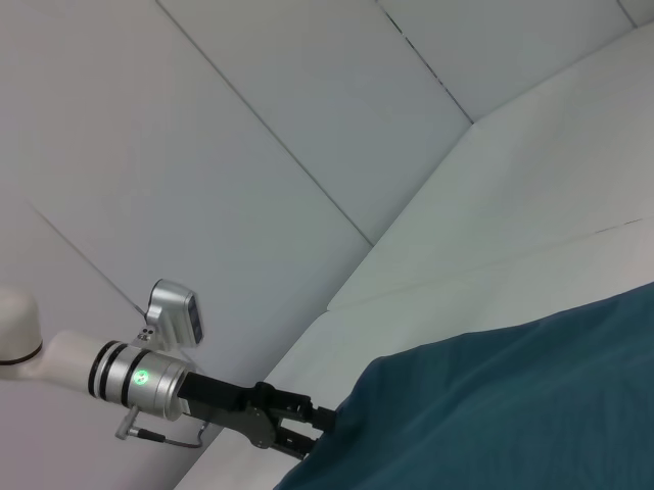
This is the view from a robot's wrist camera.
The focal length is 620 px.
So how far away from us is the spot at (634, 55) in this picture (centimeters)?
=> 95.2
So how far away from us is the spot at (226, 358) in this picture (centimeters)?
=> 104.3
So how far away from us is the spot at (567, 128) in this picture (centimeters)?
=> 90.9
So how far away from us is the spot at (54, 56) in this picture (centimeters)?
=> 100.5
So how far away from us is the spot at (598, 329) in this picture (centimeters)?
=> 46.0
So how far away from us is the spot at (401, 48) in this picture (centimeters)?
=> 133.7
